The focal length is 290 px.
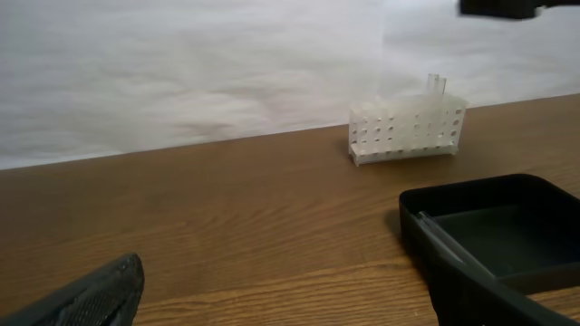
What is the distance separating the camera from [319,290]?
0.29 m

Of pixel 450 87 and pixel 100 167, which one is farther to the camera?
pixel 450 87

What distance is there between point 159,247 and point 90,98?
0.37 metres

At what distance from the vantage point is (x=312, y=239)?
13.95 inches

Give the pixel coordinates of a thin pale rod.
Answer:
(449,244)

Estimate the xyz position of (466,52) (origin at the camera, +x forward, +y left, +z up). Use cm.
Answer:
(62.3, -39.1, 23.9)

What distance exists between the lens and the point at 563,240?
320 millimetres

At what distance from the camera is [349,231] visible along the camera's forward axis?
36.2cm

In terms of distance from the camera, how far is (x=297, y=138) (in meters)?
0.62

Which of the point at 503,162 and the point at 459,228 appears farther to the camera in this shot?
the point at 503,162

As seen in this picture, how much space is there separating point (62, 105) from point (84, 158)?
11.6 centimetres

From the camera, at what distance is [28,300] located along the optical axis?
12.19 inches

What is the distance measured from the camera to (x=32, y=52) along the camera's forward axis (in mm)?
505

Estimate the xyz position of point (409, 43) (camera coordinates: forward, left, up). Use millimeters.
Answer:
(596, -257, 245)

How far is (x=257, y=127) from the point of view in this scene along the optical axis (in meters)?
0.63

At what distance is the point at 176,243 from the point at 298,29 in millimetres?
429

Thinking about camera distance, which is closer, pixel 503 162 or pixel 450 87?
pixel 503 162

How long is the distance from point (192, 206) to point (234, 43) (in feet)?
1.02
